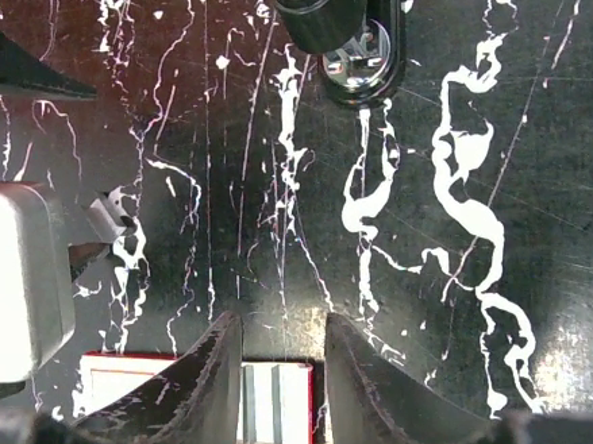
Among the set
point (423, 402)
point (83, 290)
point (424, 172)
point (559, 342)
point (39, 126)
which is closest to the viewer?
point (423, 402)

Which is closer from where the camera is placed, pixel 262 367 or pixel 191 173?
pixel 262 367

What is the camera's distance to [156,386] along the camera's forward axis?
92mm

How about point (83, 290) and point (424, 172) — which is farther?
point (83, 290)

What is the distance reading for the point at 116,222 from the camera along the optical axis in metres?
0.278

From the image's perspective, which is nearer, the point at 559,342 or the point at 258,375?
the point at 559,342

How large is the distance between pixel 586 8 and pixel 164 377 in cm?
19.9

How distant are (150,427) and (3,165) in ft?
0.961

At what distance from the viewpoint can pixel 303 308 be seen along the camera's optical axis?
23.3 cm

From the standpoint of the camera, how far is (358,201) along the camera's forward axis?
0.746ft

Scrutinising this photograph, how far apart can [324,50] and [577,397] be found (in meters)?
0.155

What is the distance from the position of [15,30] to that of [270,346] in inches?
9.59

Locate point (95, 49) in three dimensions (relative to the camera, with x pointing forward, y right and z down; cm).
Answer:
(29.3, -10.9, -9.4)

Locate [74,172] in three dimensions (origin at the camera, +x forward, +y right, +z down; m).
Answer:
(0.292, -0.122, -0.027)

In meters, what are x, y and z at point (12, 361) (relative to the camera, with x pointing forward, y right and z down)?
(0.108, -0.059, 0.029)

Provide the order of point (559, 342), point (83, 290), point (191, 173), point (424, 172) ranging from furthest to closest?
point (83, 290)
point (191, 173)
point (424, 172)
point (559, 342)

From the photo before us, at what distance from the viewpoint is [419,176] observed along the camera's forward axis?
0.717 ft

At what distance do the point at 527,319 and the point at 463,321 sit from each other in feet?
0.076

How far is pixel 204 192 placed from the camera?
25.8 cm

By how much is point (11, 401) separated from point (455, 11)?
309 millimetres

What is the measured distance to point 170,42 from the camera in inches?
10.74

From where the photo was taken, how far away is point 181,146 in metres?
0.265

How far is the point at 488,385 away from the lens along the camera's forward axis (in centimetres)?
20.1
